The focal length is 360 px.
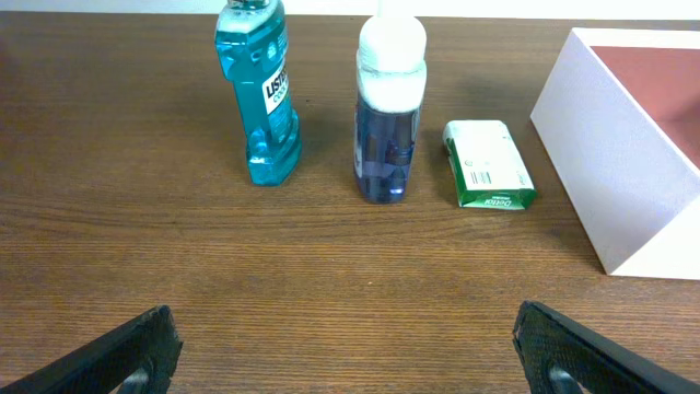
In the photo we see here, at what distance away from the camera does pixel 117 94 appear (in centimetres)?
39.5

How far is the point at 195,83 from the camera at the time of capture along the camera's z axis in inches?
16.16

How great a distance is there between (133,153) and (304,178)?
165 millimetres

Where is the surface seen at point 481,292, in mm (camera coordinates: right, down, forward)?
(88, 64, 239)

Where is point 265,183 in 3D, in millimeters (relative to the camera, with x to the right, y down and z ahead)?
(-72, -12, 297)

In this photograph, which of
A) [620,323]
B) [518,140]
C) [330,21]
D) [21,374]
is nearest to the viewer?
[21,374]

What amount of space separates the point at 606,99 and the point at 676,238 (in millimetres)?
107

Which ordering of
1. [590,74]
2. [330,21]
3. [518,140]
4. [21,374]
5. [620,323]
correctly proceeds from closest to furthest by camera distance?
1. [21,374]
2. [620,323]
3. [590,74]
4. [518,140]
5. [330,21]

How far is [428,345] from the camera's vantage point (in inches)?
8.47

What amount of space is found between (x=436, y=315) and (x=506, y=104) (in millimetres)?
266

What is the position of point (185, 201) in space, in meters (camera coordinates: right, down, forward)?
(-0.136, 0.003, 0.290)

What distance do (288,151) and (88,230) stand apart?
0.16 metres

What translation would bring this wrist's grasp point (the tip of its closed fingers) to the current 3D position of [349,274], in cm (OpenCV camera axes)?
(-0.1, 1.9, 15.2)

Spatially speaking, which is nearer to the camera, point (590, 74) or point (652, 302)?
point (652, 302)

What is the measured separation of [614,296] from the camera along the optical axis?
23.7 cm

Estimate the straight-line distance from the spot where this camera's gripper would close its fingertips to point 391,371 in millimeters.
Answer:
131

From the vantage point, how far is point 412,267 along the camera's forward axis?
0.25 metres

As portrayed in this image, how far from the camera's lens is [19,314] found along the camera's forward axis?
0.22 meters

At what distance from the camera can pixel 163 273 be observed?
246 millimetres

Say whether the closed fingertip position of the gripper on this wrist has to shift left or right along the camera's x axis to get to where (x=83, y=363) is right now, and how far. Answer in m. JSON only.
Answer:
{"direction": "left", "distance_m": 0.048}

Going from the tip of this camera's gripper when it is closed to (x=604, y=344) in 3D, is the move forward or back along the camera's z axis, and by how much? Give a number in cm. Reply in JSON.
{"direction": "back", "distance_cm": 2.7}

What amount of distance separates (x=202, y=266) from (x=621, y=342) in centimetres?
27.7

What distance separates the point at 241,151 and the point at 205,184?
48mm

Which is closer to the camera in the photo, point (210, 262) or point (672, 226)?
point (672, 226)

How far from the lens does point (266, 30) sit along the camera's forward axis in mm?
216

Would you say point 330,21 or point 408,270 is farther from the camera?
point 330,21

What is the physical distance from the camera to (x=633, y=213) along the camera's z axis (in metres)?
0.23
